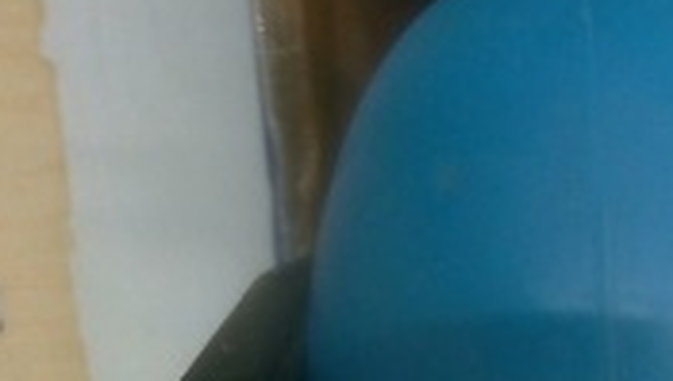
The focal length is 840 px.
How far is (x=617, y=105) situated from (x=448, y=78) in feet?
0.056

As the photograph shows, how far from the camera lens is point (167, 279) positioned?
0.320 meters

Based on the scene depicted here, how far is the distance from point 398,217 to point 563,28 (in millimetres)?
25

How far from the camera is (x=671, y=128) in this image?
0.242 ft

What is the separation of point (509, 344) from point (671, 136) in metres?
0.025

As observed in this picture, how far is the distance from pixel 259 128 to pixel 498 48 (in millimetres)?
221

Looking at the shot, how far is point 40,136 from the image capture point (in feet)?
1.065

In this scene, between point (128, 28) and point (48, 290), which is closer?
point (128, 28)

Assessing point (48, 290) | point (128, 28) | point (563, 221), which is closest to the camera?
point (563, 221)

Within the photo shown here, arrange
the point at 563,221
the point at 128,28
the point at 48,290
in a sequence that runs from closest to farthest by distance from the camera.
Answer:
1. the point at 563,221
2. the point at 128,28
3. the point at 48,290

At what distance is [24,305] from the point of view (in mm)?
343

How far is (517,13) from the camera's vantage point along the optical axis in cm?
8.4

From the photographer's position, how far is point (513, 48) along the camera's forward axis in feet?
0.268

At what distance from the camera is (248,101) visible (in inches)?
11.75

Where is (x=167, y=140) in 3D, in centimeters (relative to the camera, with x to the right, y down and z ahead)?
(-5.7, -1.7, 30.8)

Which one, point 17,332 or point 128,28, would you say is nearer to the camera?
point 128,28

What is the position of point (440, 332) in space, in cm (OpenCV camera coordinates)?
(0.9, 1.2, 7.2)

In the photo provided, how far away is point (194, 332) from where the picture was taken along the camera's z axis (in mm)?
322

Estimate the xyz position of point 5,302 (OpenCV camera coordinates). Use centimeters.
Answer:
(-12.4, 4.4, 34.4)

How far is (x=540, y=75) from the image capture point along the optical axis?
0.079 m

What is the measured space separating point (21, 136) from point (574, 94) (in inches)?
11.15

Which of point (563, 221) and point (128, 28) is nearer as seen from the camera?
point (563, 221)
